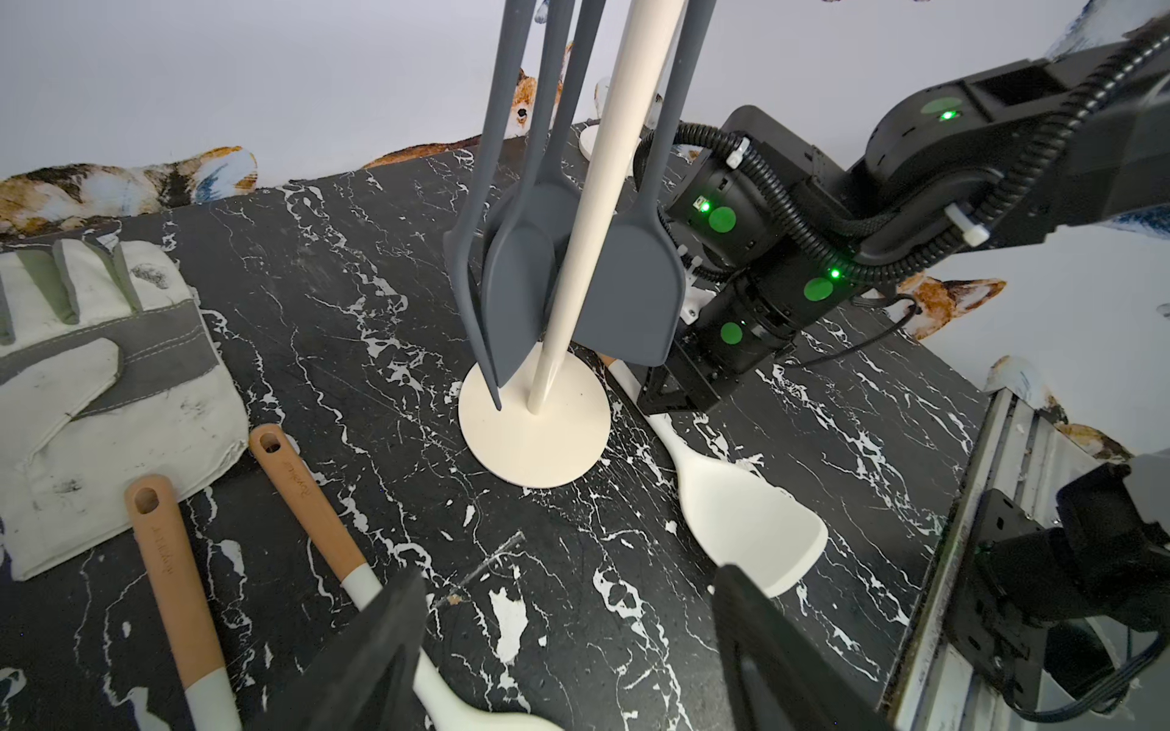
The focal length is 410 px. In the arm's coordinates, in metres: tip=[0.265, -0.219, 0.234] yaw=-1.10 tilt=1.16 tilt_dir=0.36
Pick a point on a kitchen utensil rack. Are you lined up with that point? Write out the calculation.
Kitchen utensil rack: at (543, 442)
Spot straight below the gripper: (488, 663)
Error right in the image ≈ 0.026 m
Error up in the image ≈ 0.146 m
Image right, in the arm's axes = (cos(yaw), sin(yaw)) = (cos(-1.10), sin(-1.10)) = (0.454, -0.891)
Image up, in the arm's axes = (-sin(yaw), cos(yaw)) = (0.891, 0.454)
Move = error right × image right + error up × image up = 0.026 × (0.454, -0.891) + 0.146 × (0.891, 0.454) = (0.142, 0.043) m
Goal = tip + move = (0.265, -0.219) + (0.142, 0.043) = (0.407, -0.176) m
Length of the move = √(0.142² + 0.043²) = 0.148 m
Lined up (within 0.02 m)? 0.148 ≥ 0.02, so no
